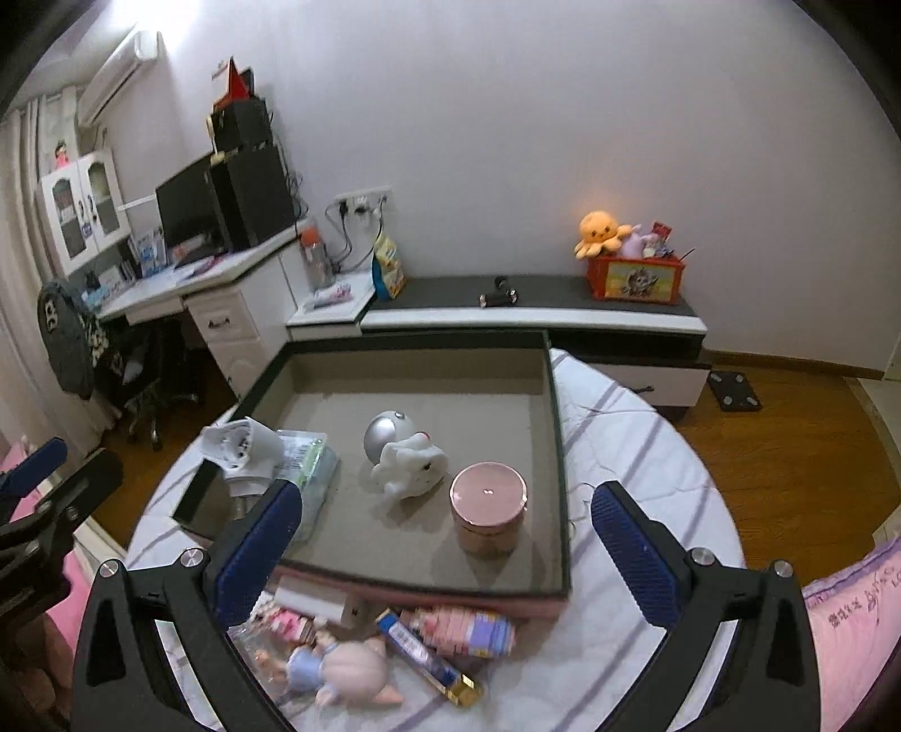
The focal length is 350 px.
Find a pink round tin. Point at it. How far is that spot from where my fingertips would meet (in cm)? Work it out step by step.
Where the fingertips would meet: at (447, 481), depth ~ 12.9 cm
Pink round tin: at (489, 494), depth ~ 19.3 cm
Ahead = object depth - fingertip depth = 19.3 - 12.9 = 6.4 cm
Right of the fingertips ~ 2.5 cm
Down from the fingertips ~ 2.6 cm
Straight-line distance = sqrt(ahead**2 + right**2 + down**2) = sqrt(6.4**2 + 2.5**2 + 2.6**2) = 7.3 cm
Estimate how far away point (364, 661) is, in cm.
14.3
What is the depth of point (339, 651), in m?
0.15
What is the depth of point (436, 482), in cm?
25.8
